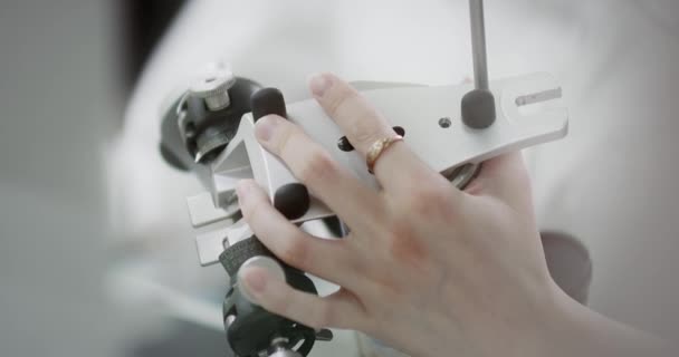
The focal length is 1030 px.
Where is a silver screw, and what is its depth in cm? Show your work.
Pixel: (214, 88)
Endpoints: (199, 97), (233, 76)
Size in pixels = √((233 − 199)² + (97 − 76)²) = 40 px
True size ≈ 2.0 cm
Depth = focal length × true size ÷ size in pixels = 1030 × 2.0 ÷ 40 = 51.5 cm
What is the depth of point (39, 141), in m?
0.599
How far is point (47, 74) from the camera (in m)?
0.616
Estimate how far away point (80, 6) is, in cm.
63.4
